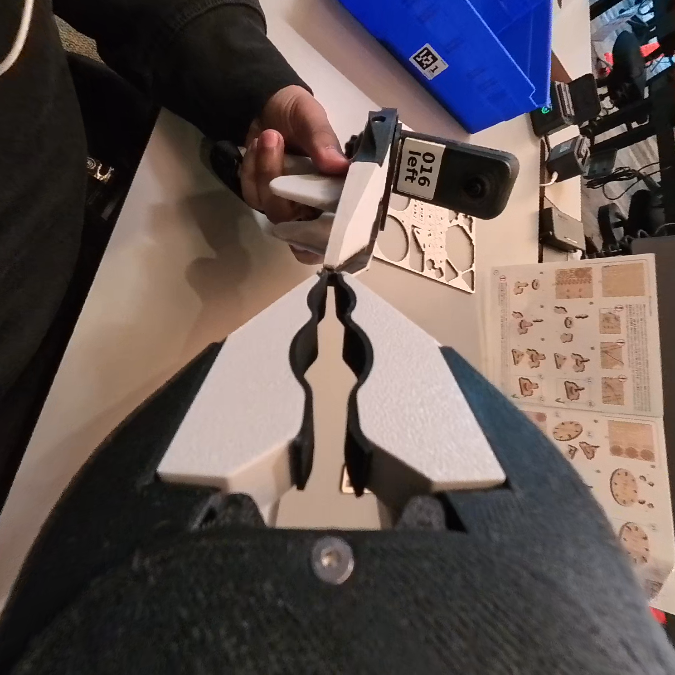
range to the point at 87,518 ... 6 cm.
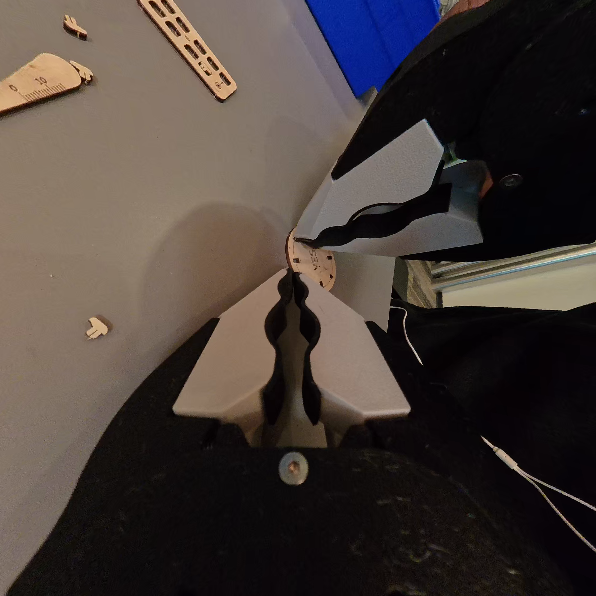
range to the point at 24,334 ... 8 cm.
